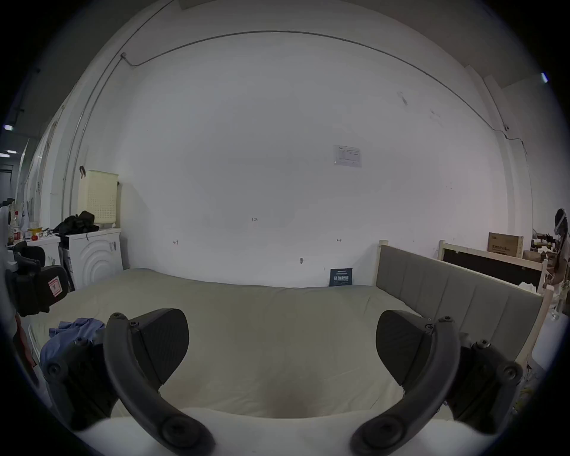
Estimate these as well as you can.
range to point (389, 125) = 1.131 meters
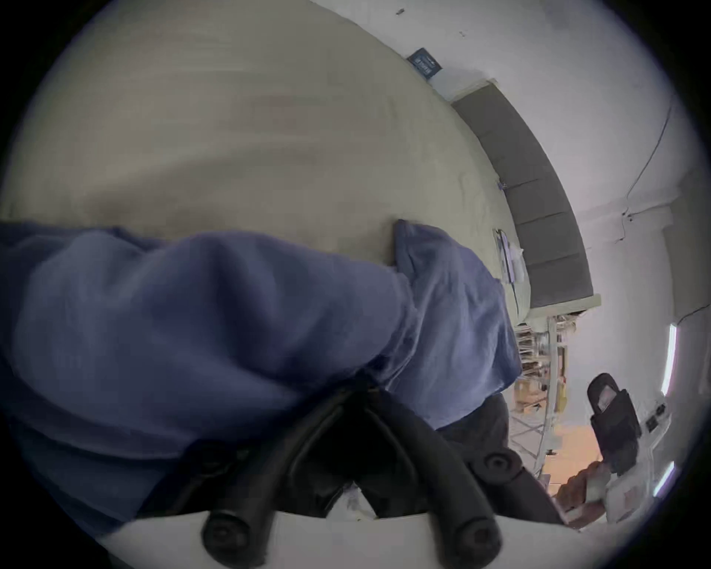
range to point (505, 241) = 0.516 meters
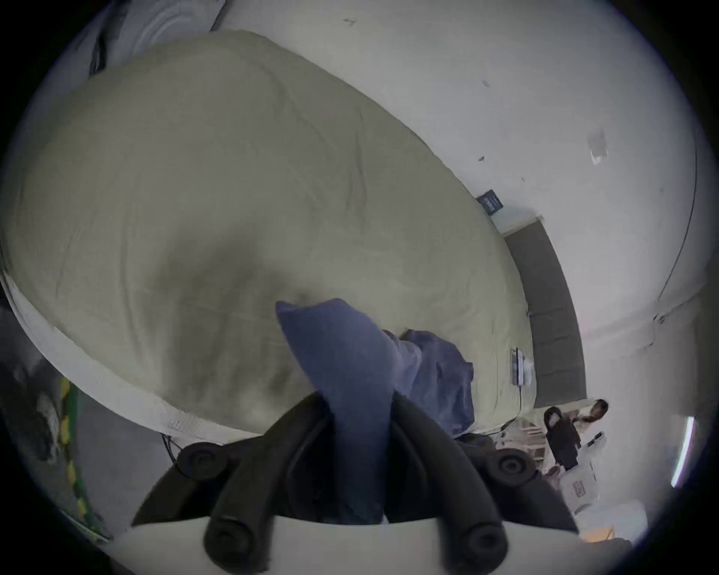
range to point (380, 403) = 0.084 meters
